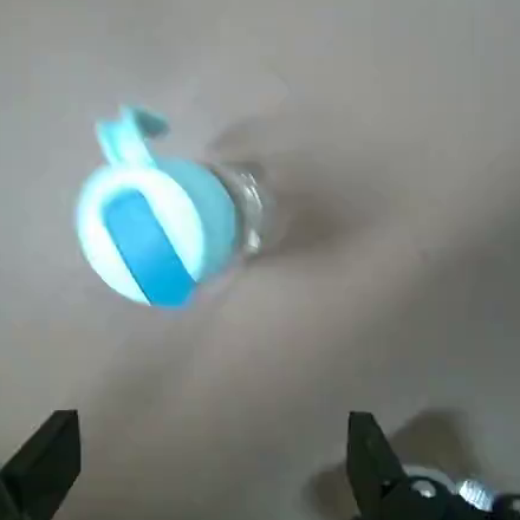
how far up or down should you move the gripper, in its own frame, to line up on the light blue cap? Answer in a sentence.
Move 0.068 m up.
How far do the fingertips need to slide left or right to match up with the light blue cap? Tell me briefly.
0.027 m to the left or so.
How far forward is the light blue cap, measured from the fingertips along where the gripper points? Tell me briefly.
Approx. 0.039 m.
